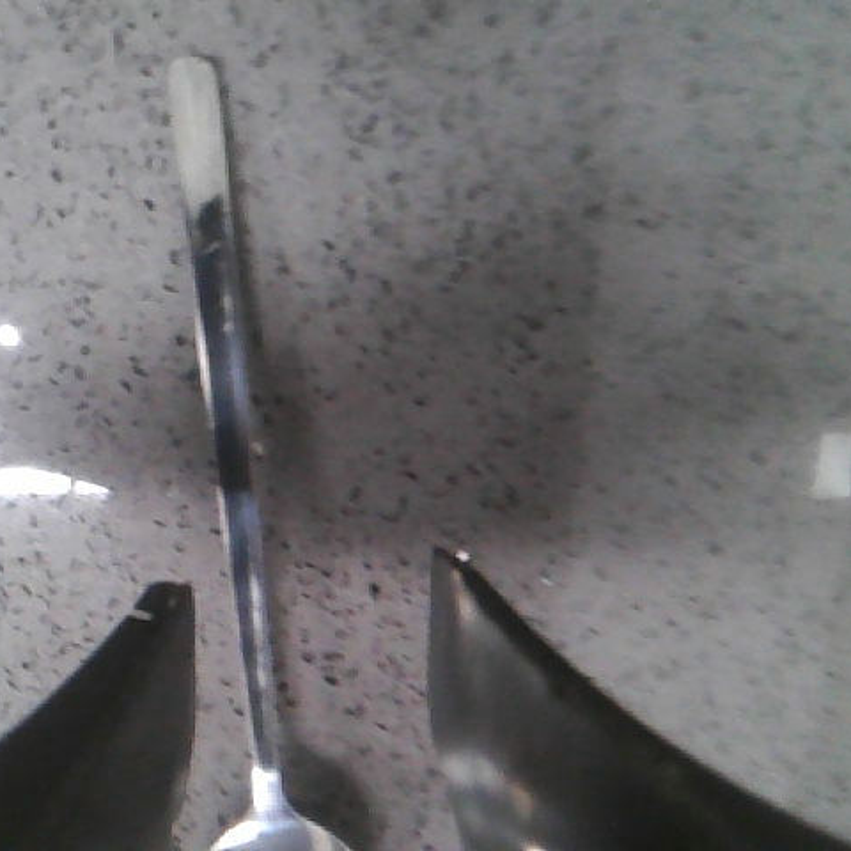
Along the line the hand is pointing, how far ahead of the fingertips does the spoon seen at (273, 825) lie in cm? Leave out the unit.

4.1

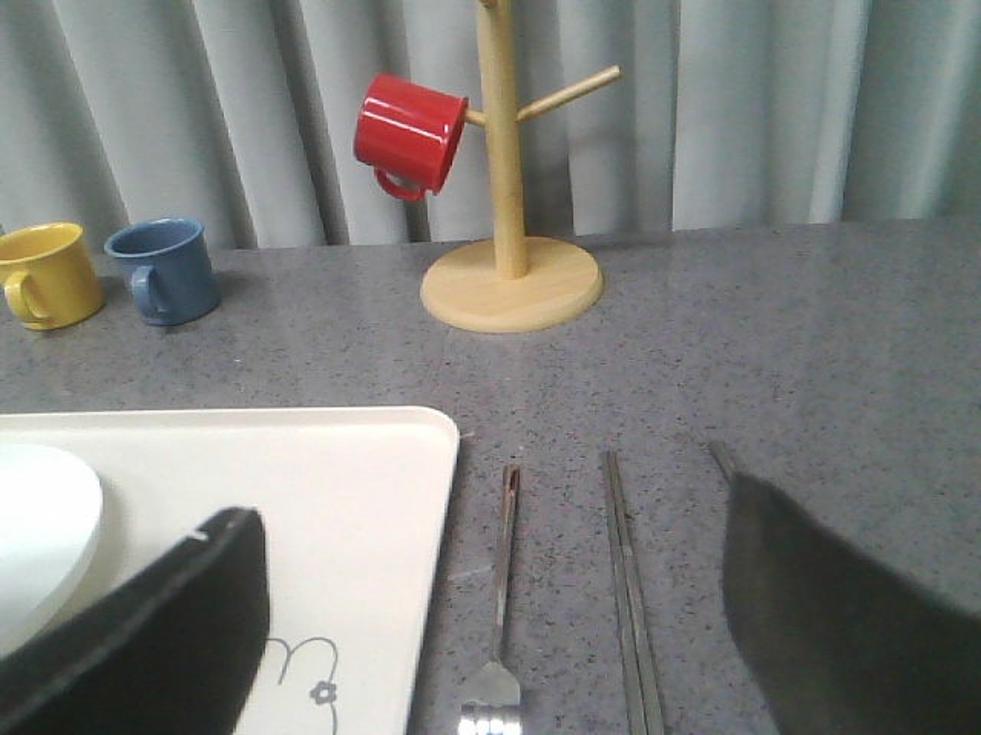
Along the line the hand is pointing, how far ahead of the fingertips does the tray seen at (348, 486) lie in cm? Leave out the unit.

27.9

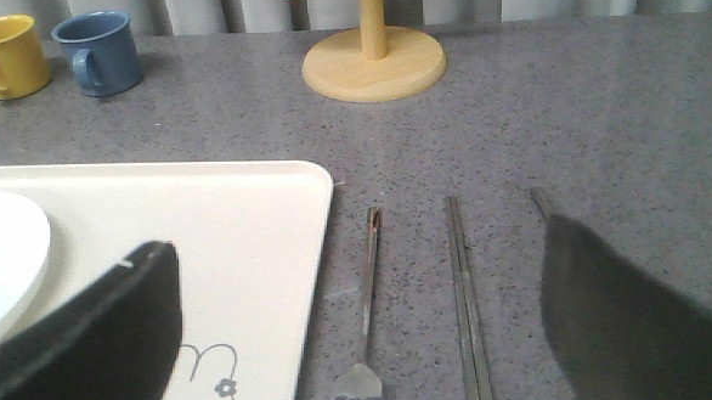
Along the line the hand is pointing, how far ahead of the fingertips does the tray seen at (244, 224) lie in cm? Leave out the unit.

27.9

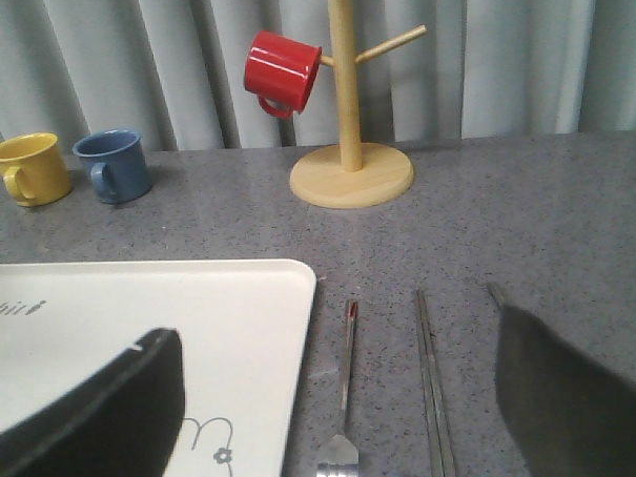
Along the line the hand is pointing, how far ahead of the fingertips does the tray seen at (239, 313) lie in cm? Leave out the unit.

27.9

